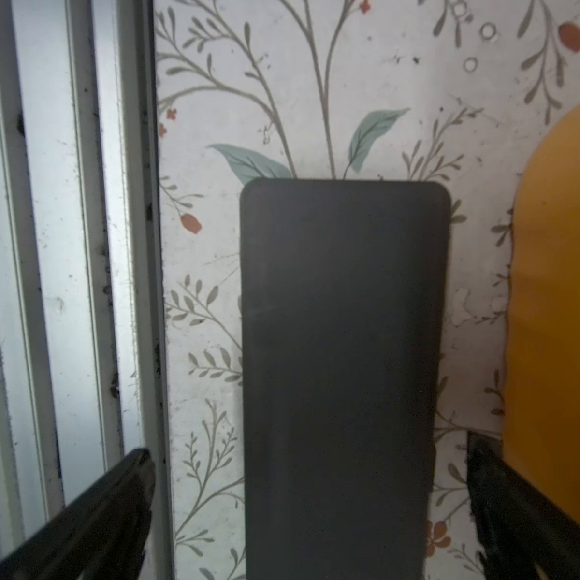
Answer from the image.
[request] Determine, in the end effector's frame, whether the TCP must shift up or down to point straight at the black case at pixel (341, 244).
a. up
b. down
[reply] a. up
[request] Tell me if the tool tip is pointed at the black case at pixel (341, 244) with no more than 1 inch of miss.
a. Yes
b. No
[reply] b. No
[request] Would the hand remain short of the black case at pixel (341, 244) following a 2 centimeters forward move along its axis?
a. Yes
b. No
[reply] a. Yes
